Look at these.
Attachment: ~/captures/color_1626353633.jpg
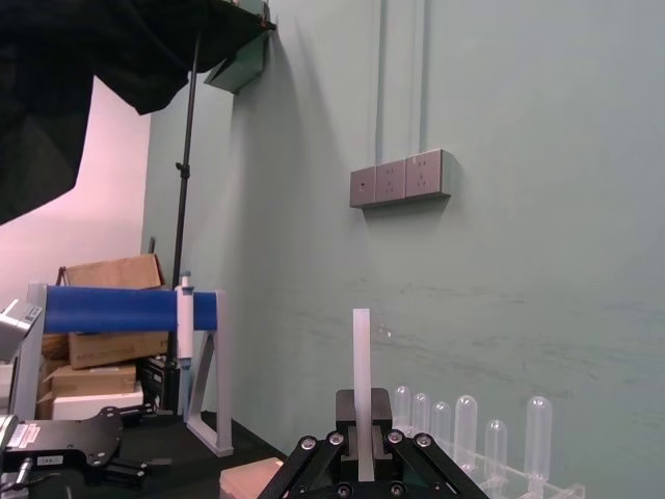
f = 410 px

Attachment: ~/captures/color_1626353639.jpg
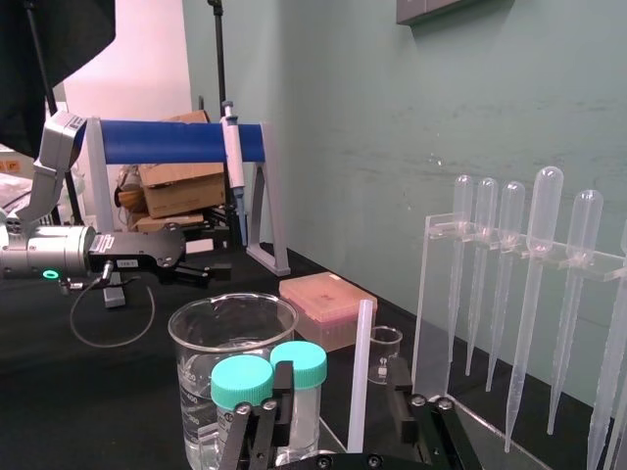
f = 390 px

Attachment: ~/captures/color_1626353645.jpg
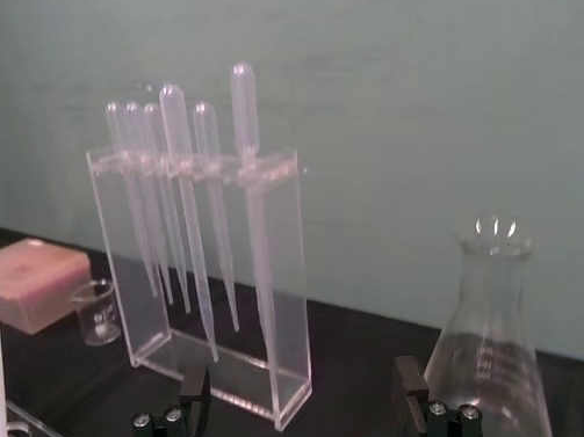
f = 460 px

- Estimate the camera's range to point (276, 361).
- 0.30m
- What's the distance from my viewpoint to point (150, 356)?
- 0.40m
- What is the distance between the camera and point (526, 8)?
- 0.52m
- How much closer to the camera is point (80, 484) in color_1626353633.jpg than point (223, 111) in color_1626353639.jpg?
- 0.13m
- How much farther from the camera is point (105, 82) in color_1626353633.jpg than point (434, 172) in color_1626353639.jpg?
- 0.47m
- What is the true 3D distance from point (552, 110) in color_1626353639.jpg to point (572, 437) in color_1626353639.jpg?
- 0.50m
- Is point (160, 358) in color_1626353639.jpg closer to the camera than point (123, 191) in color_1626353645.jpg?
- No
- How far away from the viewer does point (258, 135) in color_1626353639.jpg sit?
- 0.70m
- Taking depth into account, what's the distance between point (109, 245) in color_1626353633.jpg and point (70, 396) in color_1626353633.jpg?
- 1.07m
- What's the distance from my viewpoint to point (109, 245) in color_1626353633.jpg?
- 2.43m
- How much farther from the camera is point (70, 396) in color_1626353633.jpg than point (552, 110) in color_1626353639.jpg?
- 1.00m
